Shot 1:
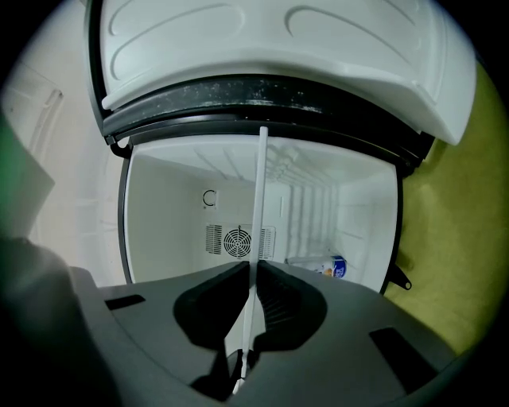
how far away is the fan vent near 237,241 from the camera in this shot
31.9 centimeters.

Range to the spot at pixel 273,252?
32.6 centimeters.

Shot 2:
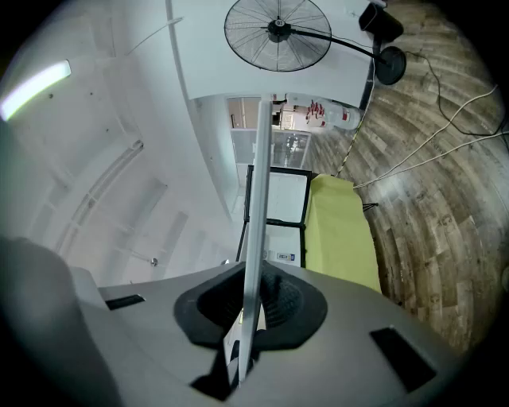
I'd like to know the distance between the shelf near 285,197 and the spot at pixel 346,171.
126.1 centimeters.

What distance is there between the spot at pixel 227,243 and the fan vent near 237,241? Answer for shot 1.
3.2 centimeters.

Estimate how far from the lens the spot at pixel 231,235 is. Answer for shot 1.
32.3 centimeters.

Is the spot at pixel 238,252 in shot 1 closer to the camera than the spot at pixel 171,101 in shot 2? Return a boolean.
True

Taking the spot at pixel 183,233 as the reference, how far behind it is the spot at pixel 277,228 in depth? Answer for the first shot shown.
4.8 centimeters.

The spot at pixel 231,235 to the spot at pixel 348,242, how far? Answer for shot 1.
28.6 centimeters.

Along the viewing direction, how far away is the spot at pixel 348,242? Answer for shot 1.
21.2 centimeters.

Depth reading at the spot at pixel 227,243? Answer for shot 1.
32.2 centimeters.

